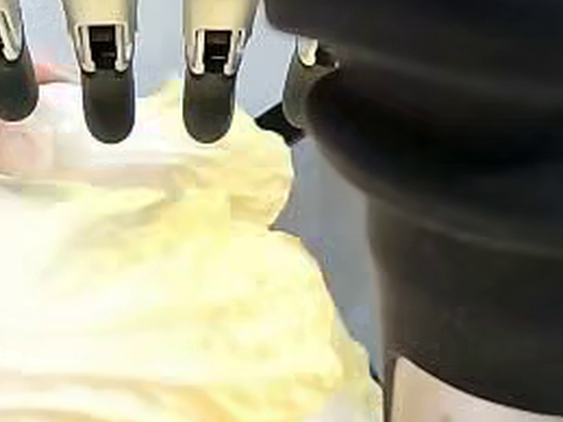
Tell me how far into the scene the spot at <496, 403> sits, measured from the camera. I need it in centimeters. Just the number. 6.7
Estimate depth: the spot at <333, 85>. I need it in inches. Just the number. 2.6
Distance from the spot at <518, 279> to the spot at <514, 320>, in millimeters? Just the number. 4
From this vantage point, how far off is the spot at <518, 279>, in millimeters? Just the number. 62
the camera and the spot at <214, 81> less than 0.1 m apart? no
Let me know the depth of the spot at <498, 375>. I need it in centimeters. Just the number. 6.6
